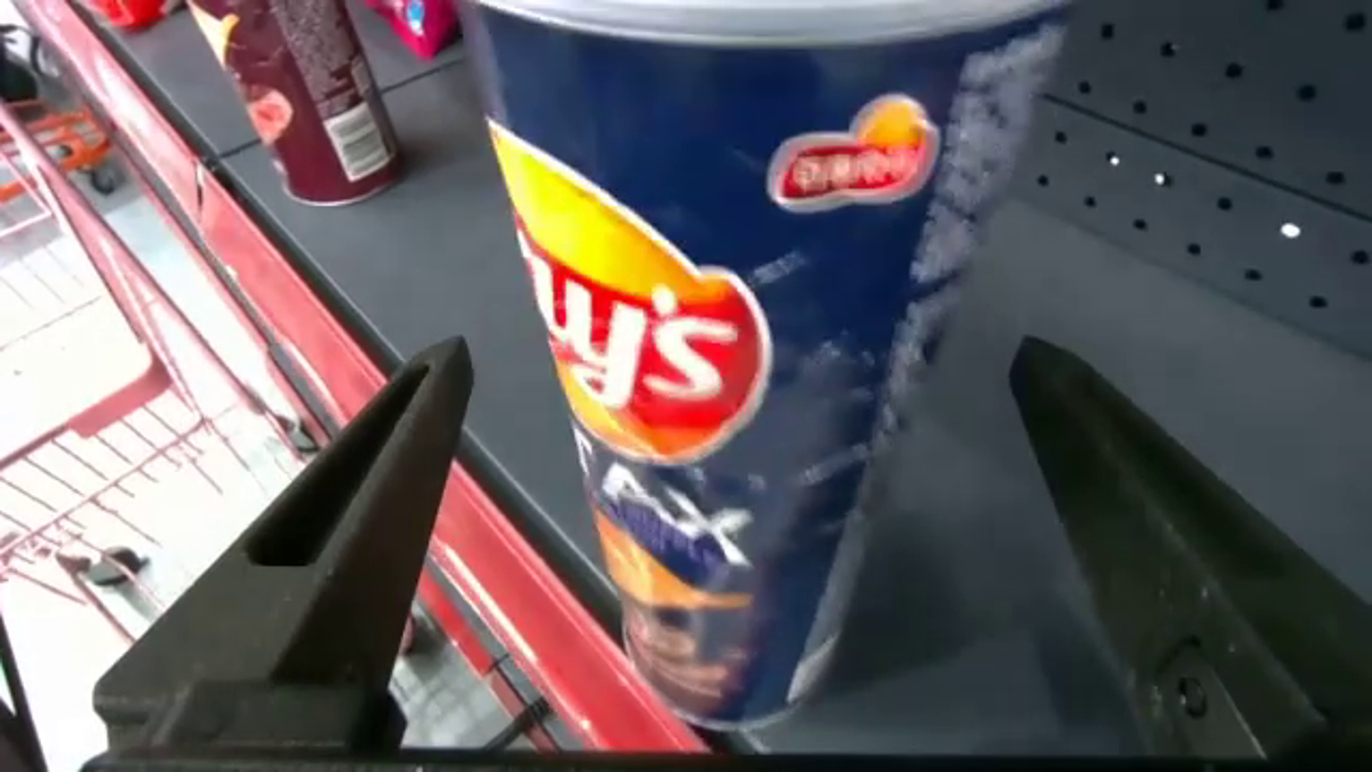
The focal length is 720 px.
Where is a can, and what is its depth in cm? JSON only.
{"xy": [288, 50], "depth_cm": 31.6}
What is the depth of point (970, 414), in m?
0.278
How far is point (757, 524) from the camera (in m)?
0.118
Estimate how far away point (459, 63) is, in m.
0.468
